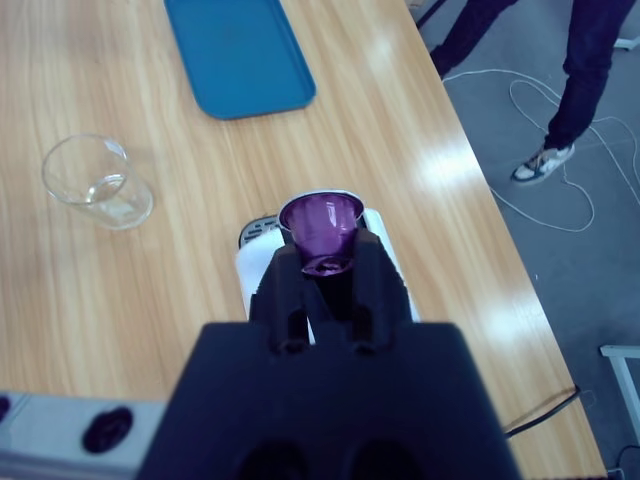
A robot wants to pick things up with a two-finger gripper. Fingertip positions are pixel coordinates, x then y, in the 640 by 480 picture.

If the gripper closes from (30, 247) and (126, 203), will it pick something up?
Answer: No

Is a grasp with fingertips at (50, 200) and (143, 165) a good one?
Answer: Yes

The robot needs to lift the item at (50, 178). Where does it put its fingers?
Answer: [[57, 210], [139, 156]]

